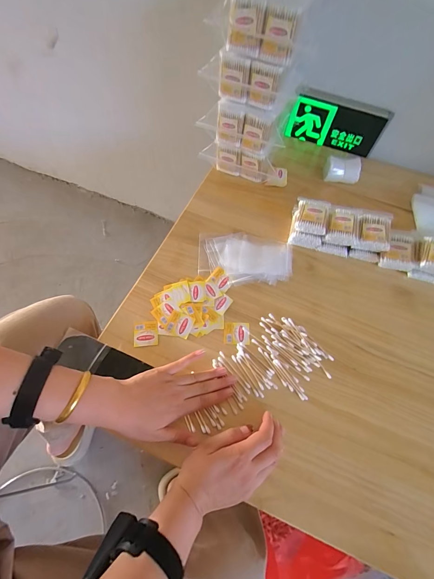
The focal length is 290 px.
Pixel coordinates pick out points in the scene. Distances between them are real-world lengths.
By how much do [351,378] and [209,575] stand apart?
317 millimetres

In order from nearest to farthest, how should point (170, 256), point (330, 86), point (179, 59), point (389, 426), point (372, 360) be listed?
point (389, 426) < point (372, 360) < point (170, 256) < point (330, 86) < point (179, 59)

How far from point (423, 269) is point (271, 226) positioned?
288 mm

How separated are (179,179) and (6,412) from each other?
3.836 ft

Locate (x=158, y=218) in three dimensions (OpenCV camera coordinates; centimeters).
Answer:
(-25.1, -30.5, 124.2)

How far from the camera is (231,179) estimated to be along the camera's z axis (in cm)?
66.0

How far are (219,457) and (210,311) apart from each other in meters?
0.23

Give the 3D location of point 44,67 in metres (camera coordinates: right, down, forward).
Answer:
(-0.555, -0.717, 0.930)

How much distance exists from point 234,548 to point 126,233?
1.07 metres

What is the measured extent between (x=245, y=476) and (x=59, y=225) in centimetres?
118.7

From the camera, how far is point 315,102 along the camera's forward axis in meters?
0.66

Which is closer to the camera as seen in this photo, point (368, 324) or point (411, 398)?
point (411, 398)

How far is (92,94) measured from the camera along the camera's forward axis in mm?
1000

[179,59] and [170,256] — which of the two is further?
[179,59]

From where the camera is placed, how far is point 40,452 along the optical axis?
801 millimetres

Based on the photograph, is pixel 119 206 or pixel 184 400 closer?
pixel 184 400

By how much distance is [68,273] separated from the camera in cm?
110.8

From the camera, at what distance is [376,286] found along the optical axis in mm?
538

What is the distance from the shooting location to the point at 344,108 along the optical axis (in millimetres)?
648

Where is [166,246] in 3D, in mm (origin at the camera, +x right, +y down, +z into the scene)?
(-101, -85, 571)

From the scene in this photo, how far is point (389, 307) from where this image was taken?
1.702ft

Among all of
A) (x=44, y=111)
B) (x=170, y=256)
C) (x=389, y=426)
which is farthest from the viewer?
(x=44, y=111)

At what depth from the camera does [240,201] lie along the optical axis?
2.075 ft
